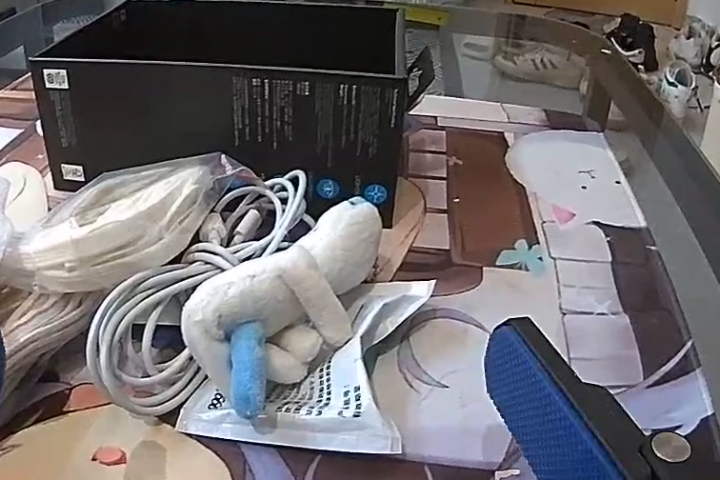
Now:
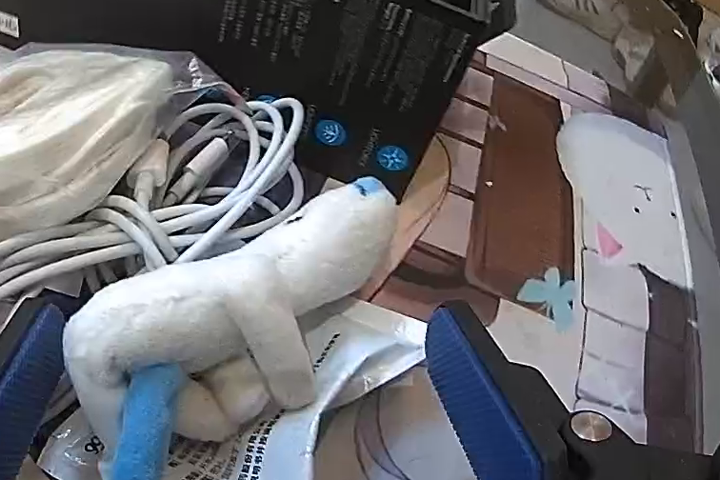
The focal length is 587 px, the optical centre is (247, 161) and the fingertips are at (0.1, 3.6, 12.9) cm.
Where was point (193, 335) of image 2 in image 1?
[265, 297]
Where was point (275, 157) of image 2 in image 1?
[293, 206]
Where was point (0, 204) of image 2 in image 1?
[126, 250]
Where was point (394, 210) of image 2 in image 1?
[379, 212]
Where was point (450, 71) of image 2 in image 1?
[394, 118]
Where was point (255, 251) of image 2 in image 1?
[293, 247]
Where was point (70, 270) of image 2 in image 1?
[181, 290]
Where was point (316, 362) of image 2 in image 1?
[353, 319]
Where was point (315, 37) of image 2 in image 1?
[299, 123]
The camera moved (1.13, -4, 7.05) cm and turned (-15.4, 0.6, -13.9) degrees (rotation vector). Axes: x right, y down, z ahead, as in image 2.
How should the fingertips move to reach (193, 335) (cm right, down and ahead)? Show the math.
Match in image 1: (265, 297)
Lens distortion: small
With the camera's turn undone = (265, 297) rotated by (15.4, -0.6, 13.9) degrees = (245, 138)
Shift in y = 138 − 335 = -197 px
Pixels from centre = 138 − 161 = -23 px
Depth = (focal length × move down − pixels from centre × move ahead) / shift = (587 × (-4) − (-23) × 7.05) / (-197) = (-2348 − (-162.15)) / (-197) = -2185.85 / (-197) = 11.1 cm
Right of the camera = (x − centre x) × depth / focal length = (193 − 247) × 11.1 / 587 = -1.0 cm
Down from the camera = (y − centre y) × depth / focal length = (335 − 161) × 11.1 / 587 = 3.3 cm
Offset = (right, down, depth) − fingertips = (-1.0, 3.3, 11.1) − (0.1, 3.6, 12.9) = (-1.1, -0.3, -1.8) cm
Between the fingers? yes
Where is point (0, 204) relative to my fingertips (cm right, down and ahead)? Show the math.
Match in image 1: (126, 250)
Lens distortion: large, but it has little effect on this depth
With the camera's turn undone = (126, 250) rotated by (15.4, -0.6, 13.9) degrees = (121, 60)
Shift in y = 60 − 204 = -144 px
Pixels from centre = 60 − 161 = -101 px
Depth = (focal length × move down − pixels from centre × move ahead) / shift = (587 × (-4) − (-101) × 7.05) / (-144) = (-2348 − (-712.05)) / (-144) = -1635.95 / (-144) = 11.4 cm
Right of the camera ≈ -5.1 cm
Down from the camera ≈ 0.9 cm
Offset = (right, down, depth) − fingertips = (-5.1, 0.9, 11.4) − (0.1, 3.6, 12.9) = (-5.2, -2.7, -1.5) cm
Between the fingers? no
